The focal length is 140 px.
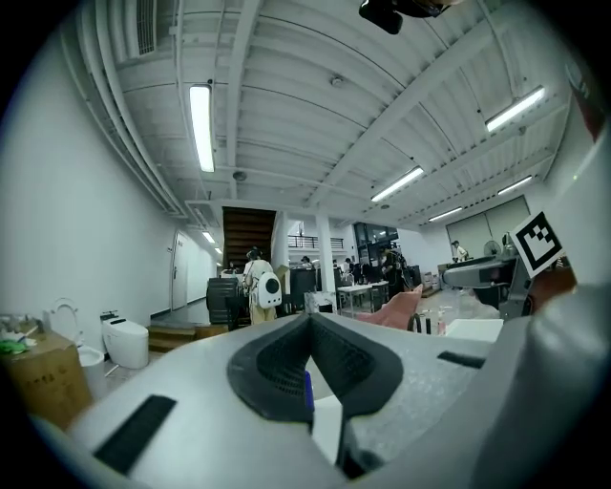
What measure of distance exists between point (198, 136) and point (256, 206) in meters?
1.958

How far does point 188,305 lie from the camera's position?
12.069 ft

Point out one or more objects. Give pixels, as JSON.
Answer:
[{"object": "blue bottle", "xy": [307, 393]}]

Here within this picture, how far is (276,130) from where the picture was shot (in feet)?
5.244

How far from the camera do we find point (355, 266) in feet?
16.612

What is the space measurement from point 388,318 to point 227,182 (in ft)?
10.937

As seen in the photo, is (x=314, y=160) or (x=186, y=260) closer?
(x=314, y=160)

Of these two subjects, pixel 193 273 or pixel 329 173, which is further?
pixel 193 273

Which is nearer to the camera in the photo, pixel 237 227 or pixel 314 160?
pixel 314 160

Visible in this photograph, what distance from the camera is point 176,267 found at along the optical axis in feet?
9.930

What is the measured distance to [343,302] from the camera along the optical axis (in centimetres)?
355.2

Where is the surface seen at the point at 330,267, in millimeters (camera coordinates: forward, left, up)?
(3253, -559, -604)

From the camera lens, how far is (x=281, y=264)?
343.6cm

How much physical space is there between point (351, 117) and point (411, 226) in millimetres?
5457

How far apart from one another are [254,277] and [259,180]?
73.97 inches

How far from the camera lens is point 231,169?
6.265 ft

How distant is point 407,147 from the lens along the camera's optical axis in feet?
5.984

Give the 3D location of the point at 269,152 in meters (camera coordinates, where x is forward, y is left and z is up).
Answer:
(1.958, 0.563, 1.369)
